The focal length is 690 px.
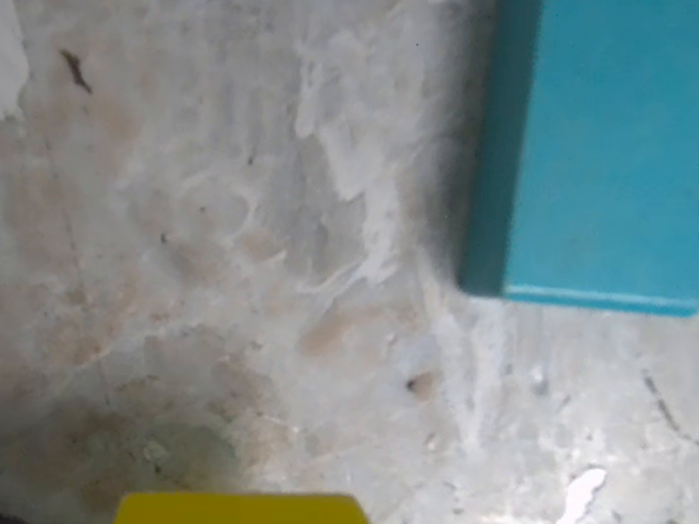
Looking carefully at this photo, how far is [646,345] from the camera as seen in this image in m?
0.120

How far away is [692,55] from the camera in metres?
0.105

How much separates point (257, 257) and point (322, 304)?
12 millimetres

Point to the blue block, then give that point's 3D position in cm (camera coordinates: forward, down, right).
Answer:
[632, 45], at (10.2, -2.4, 3.4)

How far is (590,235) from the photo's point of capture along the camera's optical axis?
101 millimetres

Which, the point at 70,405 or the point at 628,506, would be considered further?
the point at 628,506

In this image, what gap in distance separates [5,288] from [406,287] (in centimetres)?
6.1

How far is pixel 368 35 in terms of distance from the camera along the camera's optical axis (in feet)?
0.360

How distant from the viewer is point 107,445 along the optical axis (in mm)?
100

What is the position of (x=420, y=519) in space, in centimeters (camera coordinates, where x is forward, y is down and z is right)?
(11.1, 4.0, 1.1)

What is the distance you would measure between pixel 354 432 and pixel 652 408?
4.9 cm

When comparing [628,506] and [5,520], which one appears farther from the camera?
[628,506]

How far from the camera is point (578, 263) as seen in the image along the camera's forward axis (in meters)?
0.101

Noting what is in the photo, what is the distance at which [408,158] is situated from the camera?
111 mm

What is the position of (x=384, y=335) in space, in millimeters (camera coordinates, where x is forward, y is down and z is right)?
(110, 12, 5)

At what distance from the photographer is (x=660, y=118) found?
10.4 cm

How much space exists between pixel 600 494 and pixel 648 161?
50 mm
